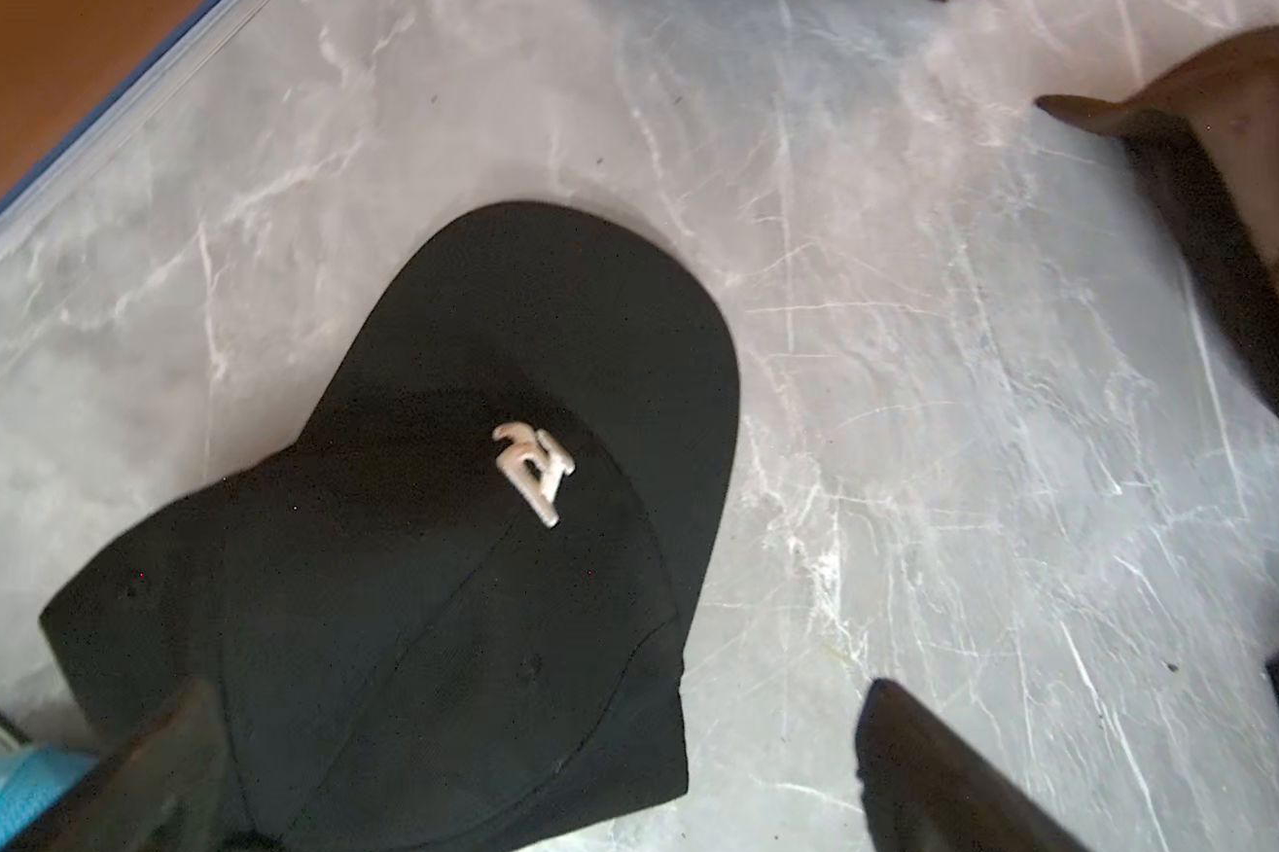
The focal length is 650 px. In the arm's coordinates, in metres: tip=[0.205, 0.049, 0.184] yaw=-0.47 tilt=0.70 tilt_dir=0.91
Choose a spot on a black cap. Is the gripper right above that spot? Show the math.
Black cap: pixel (426, 594)
Spot straight below the gripper: (497, 616)
Offset right in the image: about -0.019 m
Offset up in the image: about 0.006 m
Image right, in the arm's axes = (cos(yaw), sin(yaw)) = (cos(-0.47), sin(-0.47)) = (0.892, -0.453)
Image up, in the arm's axes = (-sin(yaw), cos(yaw)) = (0.453, 0.892)
Move = offset right * image right + offset up * image up = -0.019 * (0.892, -0.453) + 0.006 * (0.453, 0.892) = (-0.014, 0.014) m
Target = tip + move = (0.205, 0.049) + (-0.014, 0.014) = (0.191, 0.063) m
Length of the move = sqrt((-0.014)^2 + 0.014^2) = 0.01980 m
Lined up (within 0.02 m)? 0.01980 < 0.02, so yes
